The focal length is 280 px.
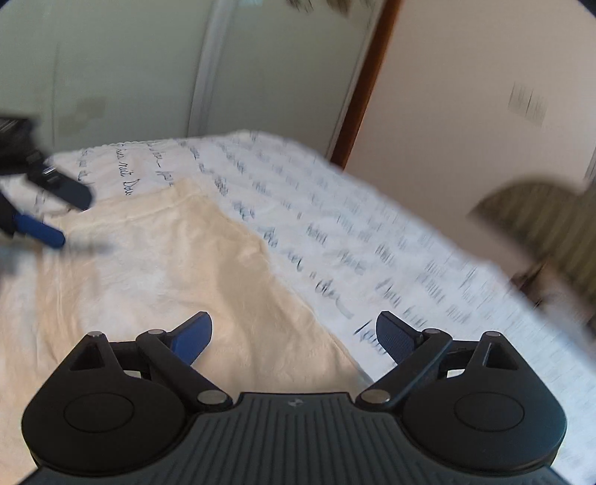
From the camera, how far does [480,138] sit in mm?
956

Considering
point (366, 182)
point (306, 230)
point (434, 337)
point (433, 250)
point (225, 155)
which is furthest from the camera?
point (366, 182)

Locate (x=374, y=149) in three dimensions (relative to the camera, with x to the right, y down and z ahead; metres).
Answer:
(0.421, -0.537, 1.375)

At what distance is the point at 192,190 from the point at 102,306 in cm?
21.7

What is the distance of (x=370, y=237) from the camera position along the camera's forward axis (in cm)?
39.4

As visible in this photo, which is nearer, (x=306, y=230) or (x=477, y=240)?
(x=306, y=230)

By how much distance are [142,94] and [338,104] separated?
3.190 ft

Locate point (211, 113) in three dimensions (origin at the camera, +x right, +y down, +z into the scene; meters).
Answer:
(-0.298, -0.483, 0.870)

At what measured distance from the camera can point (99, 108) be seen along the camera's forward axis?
1.895 ft

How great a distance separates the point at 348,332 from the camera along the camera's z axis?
9.80 inches

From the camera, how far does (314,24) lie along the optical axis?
871 millimetres

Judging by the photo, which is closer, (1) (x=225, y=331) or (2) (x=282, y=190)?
(1) (x=225, y=331)

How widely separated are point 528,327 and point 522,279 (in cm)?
74.0

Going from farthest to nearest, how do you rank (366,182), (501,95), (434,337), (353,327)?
1. (366,182)
2. (501,95)
3. (353,327)
4. (434,337)

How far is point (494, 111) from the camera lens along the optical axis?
865 millimetres

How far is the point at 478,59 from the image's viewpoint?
32.41 inches

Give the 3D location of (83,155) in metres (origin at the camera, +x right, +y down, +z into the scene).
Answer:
(-0.356, -0.160, 0.348)

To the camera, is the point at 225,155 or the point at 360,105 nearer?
the point at 225,155

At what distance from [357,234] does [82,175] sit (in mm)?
412

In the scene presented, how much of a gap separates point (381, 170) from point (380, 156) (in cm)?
7.6

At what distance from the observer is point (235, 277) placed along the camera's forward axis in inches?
9.93

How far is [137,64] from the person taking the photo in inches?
22.56

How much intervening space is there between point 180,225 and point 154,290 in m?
0.100
